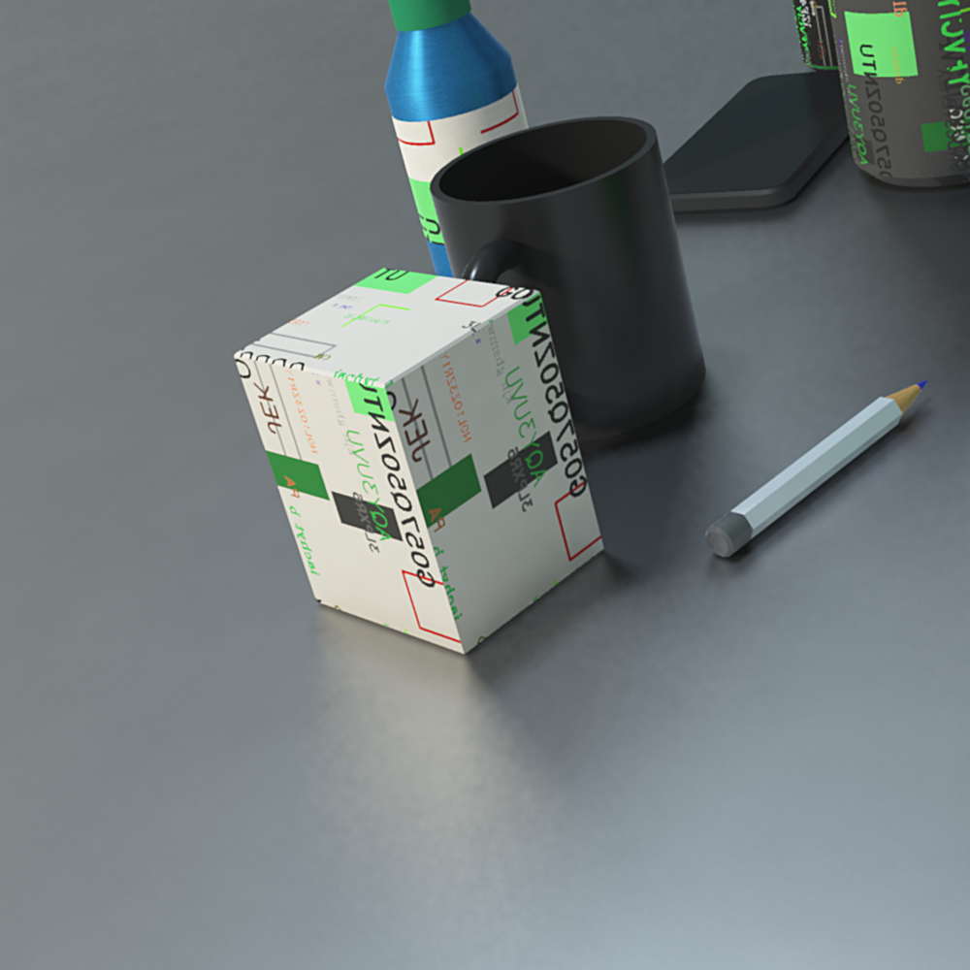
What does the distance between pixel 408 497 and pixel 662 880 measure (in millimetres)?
126

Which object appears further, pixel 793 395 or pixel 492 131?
pixel 492 131

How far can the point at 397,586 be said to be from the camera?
1.635ft

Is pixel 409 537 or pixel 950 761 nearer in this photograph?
pixel 950 761

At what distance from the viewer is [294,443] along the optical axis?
500 millimetres

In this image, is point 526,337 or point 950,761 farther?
point 526,337

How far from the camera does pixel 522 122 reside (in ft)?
2.367

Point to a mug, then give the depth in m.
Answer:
(583, 260), 0.558 m

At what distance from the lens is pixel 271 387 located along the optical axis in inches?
19.45

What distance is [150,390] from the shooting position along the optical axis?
2.347ft

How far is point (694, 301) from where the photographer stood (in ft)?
2.173

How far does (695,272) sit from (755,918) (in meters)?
0.352

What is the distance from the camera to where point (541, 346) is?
1.609 ft

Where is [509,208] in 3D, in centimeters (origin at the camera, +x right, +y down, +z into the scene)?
(0.7, -8.2, 55.1)

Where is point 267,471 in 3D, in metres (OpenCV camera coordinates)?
(-0.073, -0.004, 0.624)

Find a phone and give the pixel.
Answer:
(759,145)

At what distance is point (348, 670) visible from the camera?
49.9 centimetres

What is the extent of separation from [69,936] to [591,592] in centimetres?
16.4

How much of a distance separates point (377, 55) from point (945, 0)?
502 millimetres
